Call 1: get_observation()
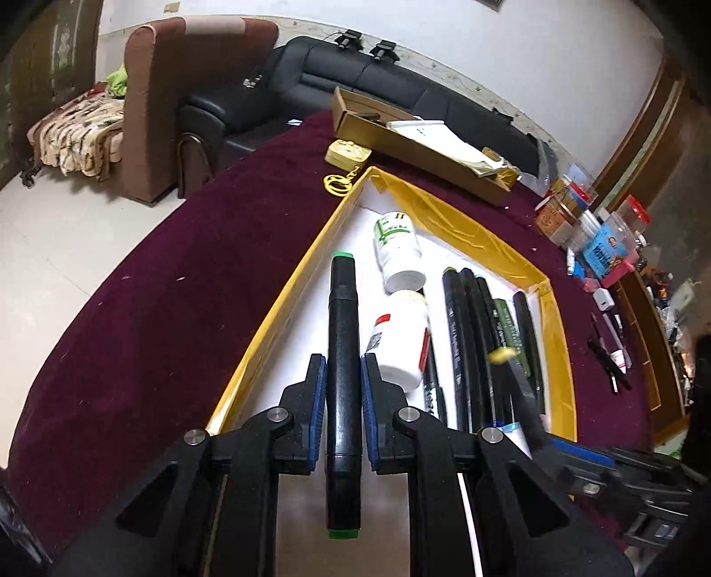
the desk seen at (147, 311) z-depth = 129 mm.
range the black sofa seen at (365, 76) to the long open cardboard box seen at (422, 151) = 1200 mm.
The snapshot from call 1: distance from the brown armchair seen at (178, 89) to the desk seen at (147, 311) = 1222 mm.
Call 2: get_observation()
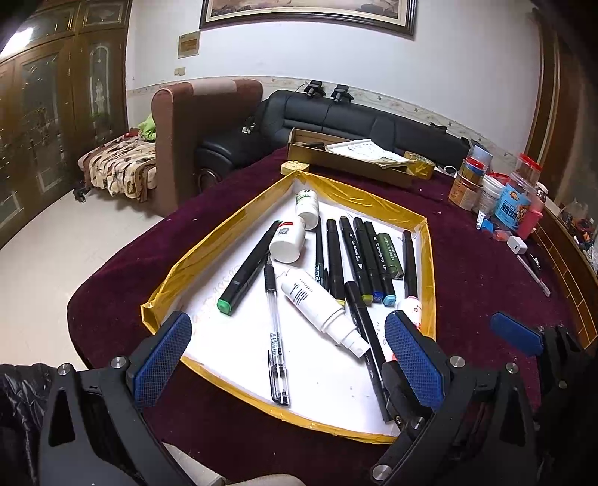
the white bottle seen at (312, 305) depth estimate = 193 mm.
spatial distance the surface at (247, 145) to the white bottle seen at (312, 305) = 1380 mm.
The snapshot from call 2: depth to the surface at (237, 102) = 1409 mm.
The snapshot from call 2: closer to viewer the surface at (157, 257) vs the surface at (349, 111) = The surface at (157, 257).
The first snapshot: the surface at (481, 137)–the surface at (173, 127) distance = 1551 mm.
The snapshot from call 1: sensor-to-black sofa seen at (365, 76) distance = 1091 mm.
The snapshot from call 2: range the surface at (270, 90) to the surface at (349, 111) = 750 mm.
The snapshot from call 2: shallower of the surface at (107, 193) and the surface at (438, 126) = The surface at (438, 126).
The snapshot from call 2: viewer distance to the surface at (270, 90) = 1642 mm.
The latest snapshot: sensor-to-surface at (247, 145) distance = 1354 mm.
